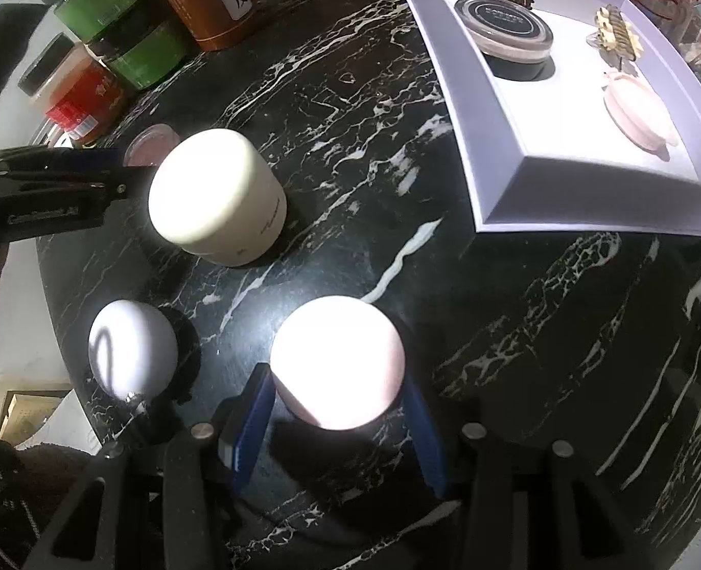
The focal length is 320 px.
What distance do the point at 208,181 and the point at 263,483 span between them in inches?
5.47

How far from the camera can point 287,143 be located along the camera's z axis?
0.532 ft

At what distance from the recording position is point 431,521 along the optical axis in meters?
0.113

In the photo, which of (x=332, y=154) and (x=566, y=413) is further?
(x=332, y=154)

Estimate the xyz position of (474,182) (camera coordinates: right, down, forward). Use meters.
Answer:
(0.060, -0.049, 0.137)

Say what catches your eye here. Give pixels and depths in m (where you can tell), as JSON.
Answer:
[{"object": "open white box", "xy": [589, 189], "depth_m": 0.093}, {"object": "pale pink jar", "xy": [337, 362], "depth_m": 0.110}, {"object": "white round jar", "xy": [133, 349], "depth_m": 0.112}, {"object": "pink dish", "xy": [640, 113]}, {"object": "black marble table", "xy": [517, 343], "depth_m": 0.125}, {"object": "cream-lidded jar", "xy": [217, 195], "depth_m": 0.105}]

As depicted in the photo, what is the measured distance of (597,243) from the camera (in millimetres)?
126

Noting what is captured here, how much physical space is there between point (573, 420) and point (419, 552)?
0.098m

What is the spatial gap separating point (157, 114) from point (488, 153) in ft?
0.799

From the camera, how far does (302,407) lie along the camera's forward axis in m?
0.108

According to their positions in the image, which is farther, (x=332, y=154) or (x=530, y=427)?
(x=332, y=154)

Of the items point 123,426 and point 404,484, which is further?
point 123,426

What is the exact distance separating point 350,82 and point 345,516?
0.786ft

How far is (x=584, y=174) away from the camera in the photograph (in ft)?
0.274

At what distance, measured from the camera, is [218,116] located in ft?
0.581

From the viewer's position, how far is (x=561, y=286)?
0.413 feet

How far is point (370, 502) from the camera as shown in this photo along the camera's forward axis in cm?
11.9

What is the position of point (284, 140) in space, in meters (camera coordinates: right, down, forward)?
(-0.037, -0.083, 0.163)
